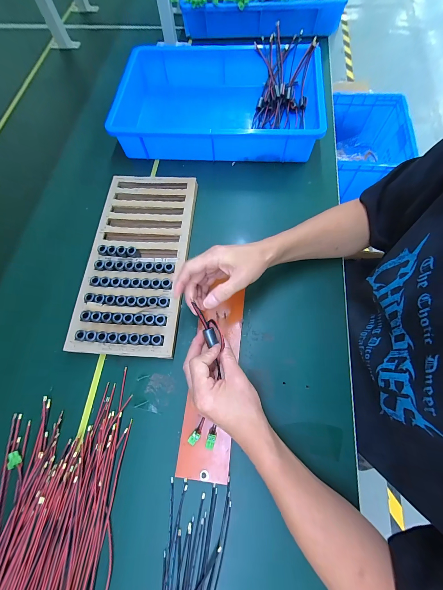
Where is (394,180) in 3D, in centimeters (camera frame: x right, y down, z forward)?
(25.4, -16.8, 36.7)

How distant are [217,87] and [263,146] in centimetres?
25.7

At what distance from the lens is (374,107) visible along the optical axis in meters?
1.001

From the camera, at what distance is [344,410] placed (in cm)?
36.9

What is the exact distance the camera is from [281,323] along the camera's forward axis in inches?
16.75

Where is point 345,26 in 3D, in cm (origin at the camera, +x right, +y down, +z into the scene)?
(79.5, -171.9, 160.0)

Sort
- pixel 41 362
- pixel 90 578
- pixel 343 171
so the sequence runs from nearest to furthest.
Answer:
pixel 90 578
pixel 41 362
pixel 343 171

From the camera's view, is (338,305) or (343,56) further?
(343,56)

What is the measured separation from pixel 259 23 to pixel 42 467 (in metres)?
1.021

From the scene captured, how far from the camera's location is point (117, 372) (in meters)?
0.397

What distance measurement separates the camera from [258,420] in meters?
0.304

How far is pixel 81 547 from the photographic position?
0.315 m

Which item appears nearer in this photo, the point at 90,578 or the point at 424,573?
the point at 424,573

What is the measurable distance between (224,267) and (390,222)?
0.240 m

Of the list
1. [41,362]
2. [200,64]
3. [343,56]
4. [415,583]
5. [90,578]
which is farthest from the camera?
[343,56]

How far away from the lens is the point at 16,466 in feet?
1.150

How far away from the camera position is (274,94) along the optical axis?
553 millimetres

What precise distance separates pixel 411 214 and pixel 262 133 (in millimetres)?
297

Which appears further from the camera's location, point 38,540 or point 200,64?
point 200,64

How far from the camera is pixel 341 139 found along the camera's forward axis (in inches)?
43.67

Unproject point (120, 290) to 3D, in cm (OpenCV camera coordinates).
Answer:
(-16.9, -0.8, 41.9)

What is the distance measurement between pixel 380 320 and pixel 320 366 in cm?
11.2

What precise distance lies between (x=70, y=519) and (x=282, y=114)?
0.812 metres
